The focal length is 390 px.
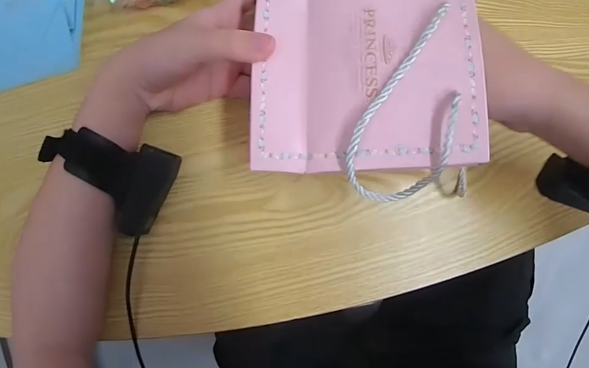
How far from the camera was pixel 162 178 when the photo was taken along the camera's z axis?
275 millimetres

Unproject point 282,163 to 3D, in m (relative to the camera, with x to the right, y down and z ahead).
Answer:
(-0.008, -0.013, 0.238)

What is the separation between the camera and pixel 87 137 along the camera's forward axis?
0.819ft

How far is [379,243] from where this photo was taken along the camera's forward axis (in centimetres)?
30.4

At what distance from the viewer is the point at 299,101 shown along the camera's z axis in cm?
23.7

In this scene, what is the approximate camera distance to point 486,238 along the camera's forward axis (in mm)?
310

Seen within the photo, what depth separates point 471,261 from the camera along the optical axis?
0.31m

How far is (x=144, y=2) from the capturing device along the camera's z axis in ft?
1.00

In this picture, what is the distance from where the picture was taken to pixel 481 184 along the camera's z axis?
0.31 metres

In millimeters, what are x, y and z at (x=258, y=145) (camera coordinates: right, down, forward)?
(-22, -24, 238)

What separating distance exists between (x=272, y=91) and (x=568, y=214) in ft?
1.00

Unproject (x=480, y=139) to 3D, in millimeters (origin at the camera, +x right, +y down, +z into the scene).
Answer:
(103, -23, 195)

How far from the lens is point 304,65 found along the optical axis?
23.7cm

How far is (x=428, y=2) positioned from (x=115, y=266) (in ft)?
0.96
